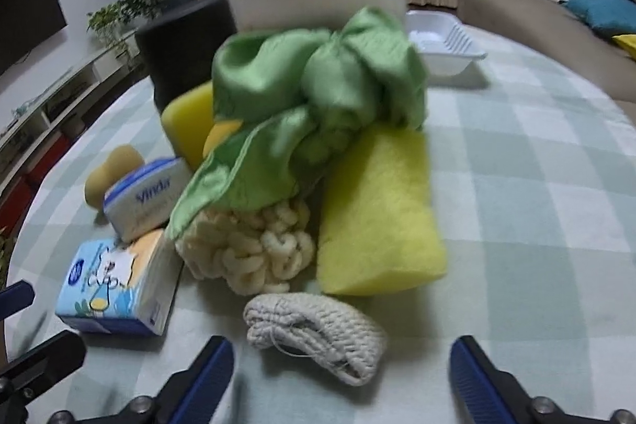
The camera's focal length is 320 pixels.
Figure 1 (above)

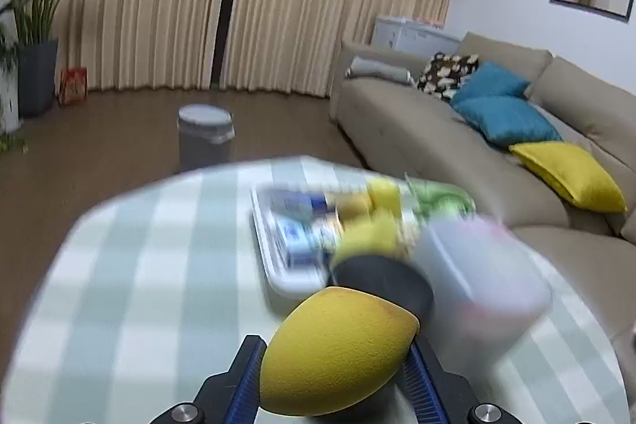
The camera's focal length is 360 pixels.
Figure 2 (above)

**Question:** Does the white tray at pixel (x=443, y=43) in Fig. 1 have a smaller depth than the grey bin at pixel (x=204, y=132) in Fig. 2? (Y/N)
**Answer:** Y

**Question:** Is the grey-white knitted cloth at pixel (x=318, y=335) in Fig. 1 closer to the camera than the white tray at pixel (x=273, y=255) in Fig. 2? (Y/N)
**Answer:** Y

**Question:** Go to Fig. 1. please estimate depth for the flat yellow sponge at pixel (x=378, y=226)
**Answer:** 4.3 inches

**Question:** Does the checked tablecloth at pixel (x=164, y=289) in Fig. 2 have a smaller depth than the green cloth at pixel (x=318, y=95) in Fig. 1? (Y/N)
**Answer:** N

